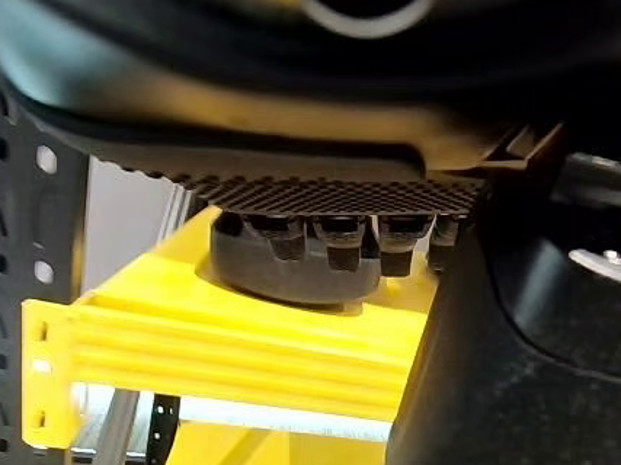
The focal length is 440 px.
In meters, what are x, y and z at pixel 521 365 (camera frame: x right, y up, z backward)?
(0.033, -0.021, -0.064)

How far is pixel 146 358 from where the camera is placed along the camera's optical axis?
28.0 centimetres

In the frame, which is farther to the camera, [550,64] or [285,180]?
[285,180]

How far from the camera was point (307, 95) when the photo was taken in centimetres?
5.9

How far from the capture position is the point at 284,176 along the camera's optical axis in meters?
0.076

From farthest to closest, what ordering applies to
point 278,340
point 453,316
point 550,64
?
point 278,340
point 453,316
point 550,64

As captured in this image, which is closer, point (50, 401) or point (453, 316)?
point (453, 316)

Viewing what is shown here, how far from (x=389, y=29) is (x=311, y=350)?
0.243 metres

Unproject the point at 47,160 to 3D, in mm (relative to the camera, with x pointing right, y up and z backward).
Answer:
(-142, 37, -275)

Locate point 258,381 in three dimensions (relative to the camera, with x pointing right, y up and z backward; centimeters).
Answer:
(-3.3, -9.5, -27.9)

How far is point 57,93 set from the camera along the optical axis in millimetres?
64

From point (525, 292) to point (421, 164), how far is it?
2.6cm

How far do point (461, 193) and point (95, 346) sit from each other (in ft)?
0.882

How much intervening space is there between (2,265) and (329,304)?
20.0cm

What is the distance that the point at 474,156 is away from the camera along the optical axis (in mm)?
68

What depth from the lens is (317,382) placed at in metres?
0.279

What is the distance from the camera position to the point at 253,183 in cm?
8.0

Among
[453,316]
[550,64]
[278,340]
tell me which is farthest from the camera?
[278,340]

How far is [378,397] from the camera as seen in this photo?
0.931ft

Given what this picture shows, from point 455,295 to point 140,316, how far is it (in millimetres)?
248

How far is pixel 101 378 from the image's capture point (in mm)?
287

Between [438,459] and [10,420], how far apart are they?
0.324 meters

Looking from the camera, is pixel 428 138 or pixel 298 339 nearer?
pixel 428 138
